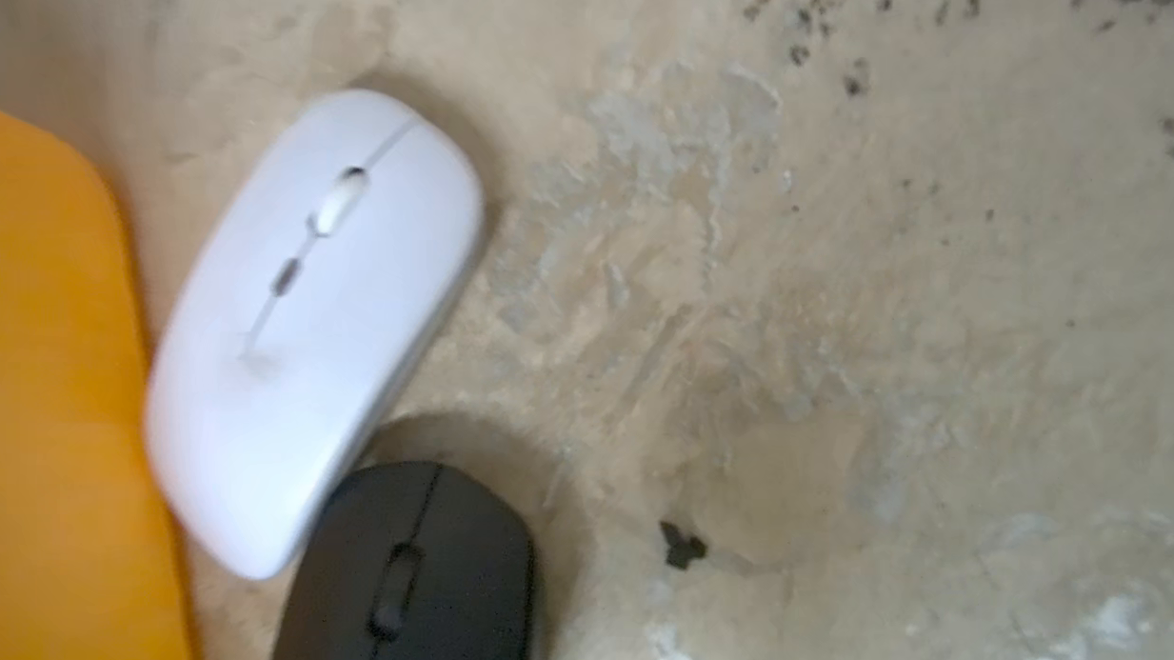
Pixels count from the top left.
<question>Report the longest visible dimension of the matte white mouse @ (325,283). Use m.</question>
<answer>Roughly 0.105m</answer>
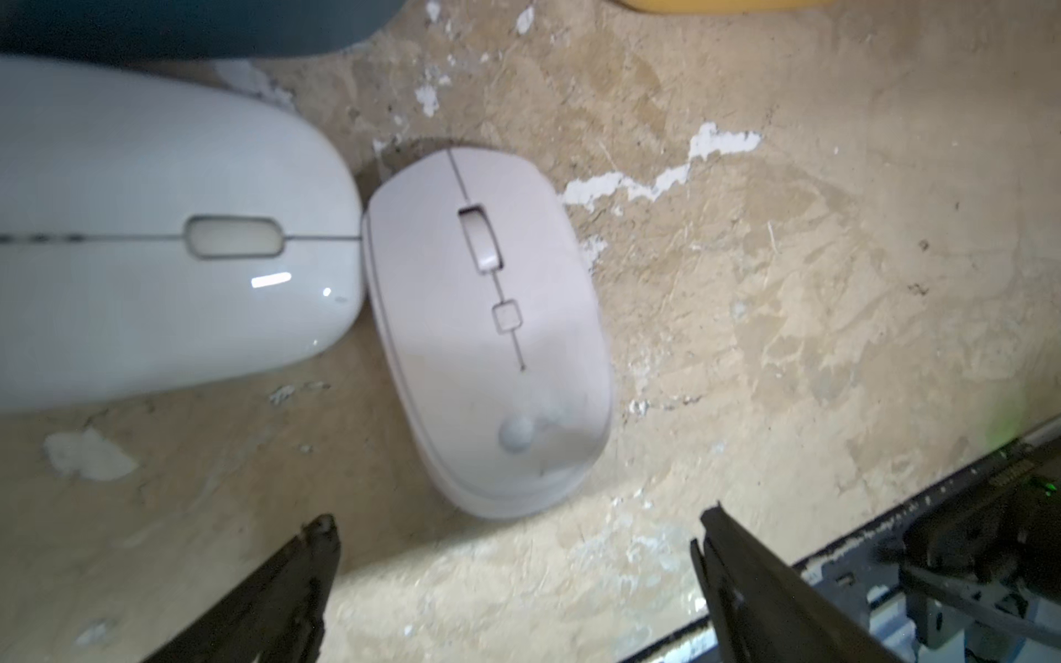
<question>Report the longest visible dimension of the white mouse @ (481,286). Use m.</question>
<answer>Roughly 0.093m</answer>
